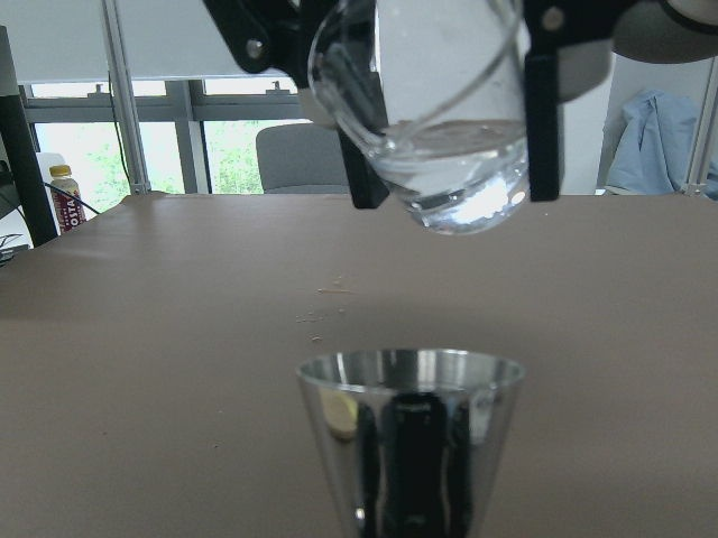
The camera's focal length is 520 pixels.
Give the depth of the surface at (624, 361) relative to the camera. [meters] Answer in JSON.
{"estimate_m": 0.503}
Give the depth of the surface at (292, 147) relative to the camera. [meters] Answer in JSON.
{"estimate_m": 2.052}
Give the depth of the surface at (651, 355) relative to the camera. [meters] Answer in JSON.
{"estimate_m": 0.511}
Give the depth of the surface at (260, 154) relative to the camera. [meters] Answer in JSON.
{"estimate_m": 2.056}
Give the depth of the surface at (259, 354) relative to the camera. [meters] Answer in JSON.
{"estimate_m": 0.525}
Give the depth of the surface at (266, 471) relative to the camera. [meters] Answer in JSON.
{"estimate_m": 0.376}
